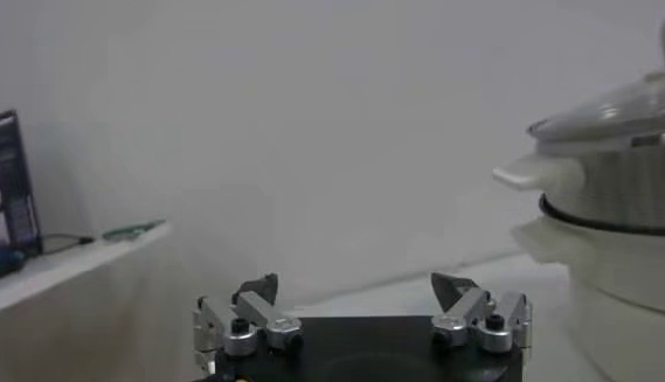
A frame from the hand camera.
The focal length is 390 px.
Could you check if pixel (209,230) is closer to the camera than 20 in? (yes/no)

No

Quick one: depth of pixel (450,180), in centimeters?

63.7

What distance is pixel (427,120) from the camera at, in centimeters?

62.9

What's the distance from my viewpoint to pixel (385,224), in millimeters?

663

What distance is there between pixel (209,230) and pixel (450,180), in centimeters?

44.0

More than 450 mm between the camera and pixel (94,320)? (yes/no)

Yes

